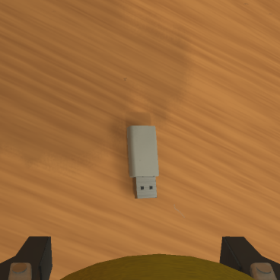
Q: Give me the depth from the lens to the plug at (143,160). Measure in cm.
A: Roughly 18.3 cm.
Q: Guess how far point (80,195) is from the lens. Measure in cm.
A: Depth: 17.6 cm.
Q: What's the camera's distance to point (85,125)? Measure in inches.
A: It's 7.2 in away.
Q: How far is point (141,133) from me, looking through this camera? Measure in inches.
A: 7.3 in.
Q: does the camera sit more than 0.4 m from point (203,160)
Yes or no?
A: No.
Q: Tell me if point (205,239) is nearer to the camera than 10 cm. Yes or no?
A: No.
